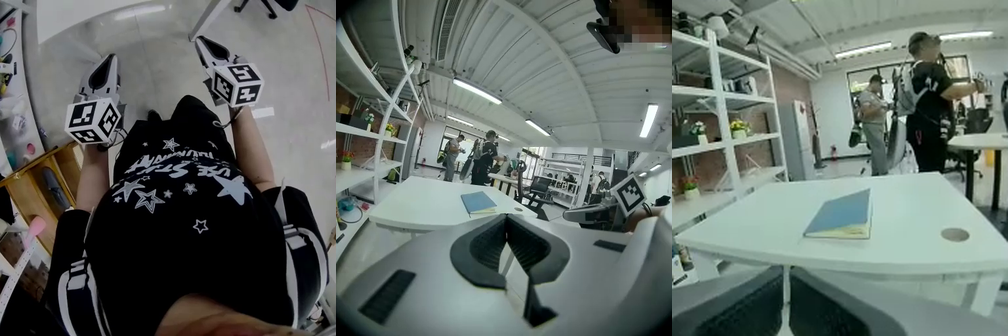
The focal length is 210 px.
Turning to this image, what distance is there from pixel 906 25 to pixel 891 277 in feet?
14.668

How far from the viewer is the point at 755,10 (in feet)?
7.026

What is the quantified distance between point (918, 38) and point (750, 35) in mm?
2273

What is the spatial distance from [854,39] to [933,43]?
9.041 ft

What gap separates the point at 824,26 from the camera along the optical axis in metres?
3.470

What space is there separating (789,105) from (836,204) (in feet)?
9.498

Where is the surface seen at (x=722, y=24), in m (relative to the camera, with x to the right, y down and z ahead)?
(-1.016, -1.360, 1.487)

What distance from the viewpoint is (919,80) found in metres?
1.561

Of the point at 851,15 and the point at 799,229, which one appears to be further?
the point at 851,15

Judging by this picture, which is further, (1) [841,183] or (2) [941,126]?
(2) [941,126]

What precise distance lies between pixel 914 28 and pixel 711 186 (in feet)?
14.268

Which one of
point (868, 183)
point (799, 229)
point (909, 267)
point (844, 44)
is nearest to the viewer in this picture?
point (909, 267)

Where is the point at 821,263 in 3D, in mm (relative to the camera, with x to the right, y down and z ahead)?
(-30, 181, 375)

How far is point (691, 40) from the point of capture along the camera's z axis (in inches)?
44.67

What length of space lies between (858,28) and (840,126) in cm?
260.2

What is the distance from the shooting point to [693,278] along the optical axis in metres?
1.021

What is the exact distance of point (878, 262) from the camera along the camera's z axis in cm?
35.8

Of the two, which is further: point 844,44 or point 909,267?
point 844,44

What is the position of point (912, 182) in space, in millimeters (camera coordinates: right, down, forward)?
(269, 53, 787)

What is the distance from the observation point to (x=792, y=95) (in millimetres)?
4669

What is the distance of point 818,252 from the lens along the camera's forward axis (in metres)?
0.397

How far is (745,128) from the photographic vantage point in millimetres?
1797

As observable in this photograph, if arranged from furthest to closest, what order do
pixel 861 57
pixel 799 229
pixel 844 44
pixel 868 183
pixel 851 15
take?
pixel 861 57 → pixel 844 44 → pixel 851 15 → pixel 868 183 → pixel 799 229
